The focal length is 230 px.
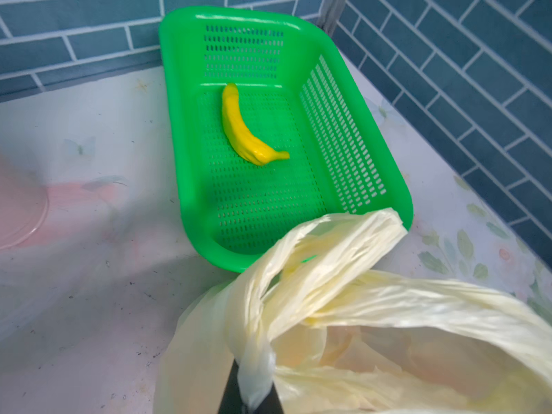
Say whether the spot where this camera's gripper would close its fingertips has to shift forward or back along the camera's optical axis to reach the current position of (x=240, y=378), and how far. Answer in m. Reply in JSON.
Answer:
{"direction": "back", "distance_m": 0.018}

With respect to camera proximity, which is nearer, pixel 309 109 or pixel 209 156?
pixel 209 156

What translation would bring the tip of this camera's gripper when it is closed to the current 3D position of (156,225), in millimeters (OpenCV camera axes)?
(-147, -35, 200)

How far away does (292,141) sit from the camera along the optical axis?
42.0 cm

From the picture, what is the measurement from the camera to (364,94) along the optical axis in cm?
55.1

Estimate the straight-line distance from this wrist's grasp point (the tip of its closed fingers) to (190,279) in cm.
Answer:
20.8

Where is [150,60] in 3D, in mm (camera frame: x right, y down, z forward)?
(-241, -259, 434)

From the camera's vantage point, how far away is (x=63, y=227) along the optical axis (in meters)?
0.253

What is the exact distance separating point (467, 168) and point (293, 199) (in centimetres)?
43.3

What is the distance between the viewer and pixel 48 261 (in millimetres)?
233

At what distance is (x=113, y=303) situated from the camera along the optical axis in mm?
235

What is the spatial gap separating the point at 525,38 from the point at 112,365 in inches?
28.49

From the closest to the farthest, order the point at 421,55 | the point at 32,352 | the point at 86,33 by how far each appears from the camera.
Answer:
the point at 32,352, the point at 86,33, the point at 421,55

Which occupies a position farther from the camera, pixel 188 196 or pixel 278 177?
pixel 278 177

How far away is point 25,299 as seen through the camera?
211 millimetres

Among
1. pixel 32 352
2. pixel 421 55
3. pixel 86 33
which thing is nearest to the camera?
pixel 32 352

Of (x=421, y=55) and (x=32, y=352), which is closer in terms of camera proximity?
(x=32, y=352)

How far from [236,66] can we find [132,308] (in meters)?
0.393

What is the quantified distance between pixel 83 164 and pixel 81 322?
196 millimetres

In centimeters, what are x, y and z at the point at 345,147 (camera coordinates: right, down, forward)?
(9.9, -8.0, 36.7)

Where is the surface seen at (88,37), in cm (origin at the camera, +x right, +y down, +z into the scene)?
(-29.3, -24.7, 34.8)

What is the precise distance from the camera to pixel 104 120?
1.099 feet

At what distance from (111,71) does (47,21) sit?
0.097 metres

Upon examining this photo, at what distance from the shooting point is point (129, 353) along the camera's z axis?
220mm

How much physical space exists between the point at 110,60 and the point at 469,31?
63.5cm

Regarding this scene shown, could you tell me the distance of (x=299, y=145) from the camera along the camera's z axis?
1.377 feet

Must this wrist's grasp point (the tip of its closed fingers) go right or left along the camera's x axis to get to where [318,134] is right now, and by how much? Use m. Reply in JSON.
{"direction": "right", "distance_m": 0.081}
